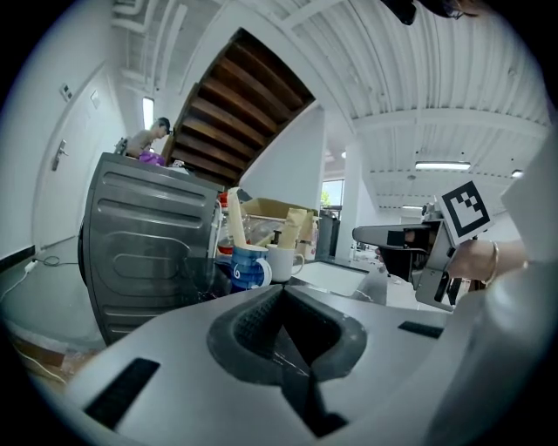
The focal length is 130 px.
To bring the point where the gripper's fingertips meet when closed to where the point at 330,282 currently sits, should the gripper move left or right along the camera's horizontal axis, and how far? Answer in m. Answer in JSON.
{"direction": "right", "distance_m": 0.149}

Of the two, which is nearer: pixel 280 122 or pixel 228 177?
pixel 280 122

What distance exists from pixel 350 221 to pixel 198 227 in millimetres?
1916

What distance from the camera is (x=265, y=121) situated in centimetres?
156.9

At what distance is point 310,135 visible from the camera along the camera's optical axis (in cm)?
151.0

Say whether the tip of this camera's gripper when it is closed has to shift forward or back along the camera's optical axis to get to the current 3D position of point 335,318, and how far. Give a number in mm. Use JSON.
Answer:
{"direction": "back", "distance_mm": 55}

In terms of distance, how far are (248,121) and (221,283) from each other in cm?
201.5

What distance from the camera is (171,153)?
1.45 m

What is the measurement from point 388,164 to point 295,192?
2854 millimetres

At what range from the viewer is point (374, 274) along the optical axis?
511mm

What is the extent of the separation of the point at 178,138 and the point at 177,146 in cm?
18.6

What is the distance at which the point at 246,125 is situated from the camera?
1.59 meters

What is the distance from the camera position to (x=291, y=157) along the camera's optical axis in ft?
5.44

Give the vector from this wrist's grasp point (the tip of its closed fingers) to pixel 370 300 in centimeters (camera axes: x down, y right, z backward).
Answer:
(14.0, 20.9, -14.6)

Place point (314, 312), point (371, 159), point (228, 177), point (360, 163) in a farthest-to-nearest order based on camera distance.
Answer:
point (371, 159) → point (228, 177) → point (360, 163) → point (314, 312)

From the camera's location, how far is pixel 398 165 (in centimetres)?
242.3

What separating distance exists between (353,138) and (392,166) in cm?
177.2

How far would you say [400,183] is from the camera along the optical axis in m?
3.06

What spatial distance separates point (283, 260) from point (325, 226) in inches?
56.04

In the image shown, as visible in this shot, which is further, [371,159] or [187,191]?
[371,159]

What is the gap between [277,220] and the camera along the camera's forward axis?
0.87m

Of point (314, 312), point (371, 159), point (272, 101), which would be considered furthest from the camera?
point (371, 159)

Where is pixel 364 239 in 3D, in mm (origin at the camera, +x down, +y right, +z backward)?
(27, 125, -176)

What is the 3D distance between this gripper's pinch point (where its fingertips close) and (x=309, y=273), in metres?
0.40

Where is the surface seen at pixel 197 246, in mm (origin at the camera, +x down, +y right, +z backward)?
(106, -350, -496)

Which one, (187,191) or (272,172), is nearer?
(187,191)

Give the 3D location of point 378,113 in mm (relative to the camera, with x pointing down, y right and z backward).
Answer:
(-1652, 1505, -1396)
